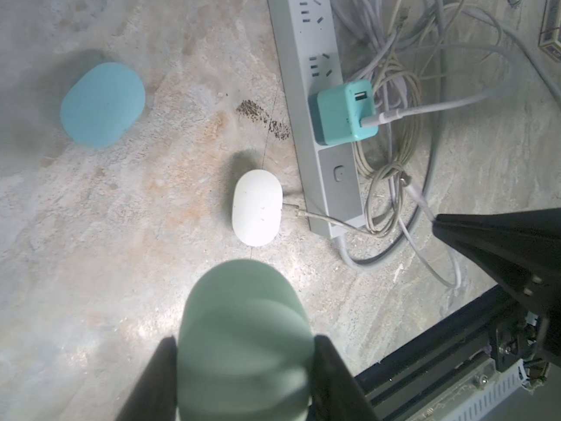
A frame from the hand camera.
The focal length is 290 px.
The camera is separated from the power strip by 24.8cm.
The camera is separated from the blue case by 19.8cm.
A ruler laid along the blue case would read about 5.9cm.
